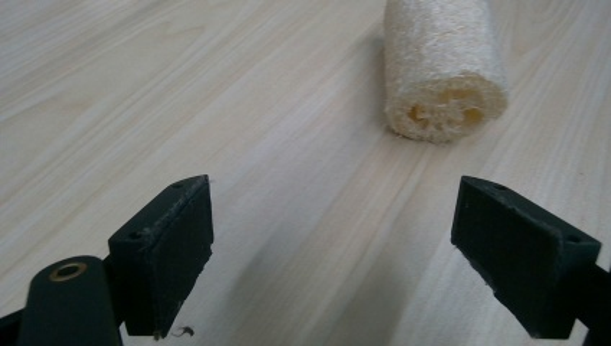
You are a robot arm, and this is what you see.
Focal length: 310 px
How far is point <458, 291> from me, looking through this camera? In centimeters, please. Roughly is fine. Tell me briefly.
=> Looks like 12 centimeters.
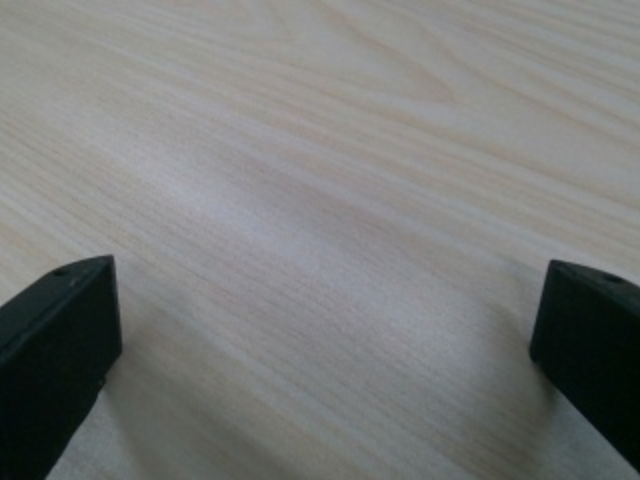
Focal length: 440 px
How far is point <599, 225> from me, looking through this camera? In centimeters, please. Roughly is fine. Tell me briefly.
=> Looks like 12 centimeters.
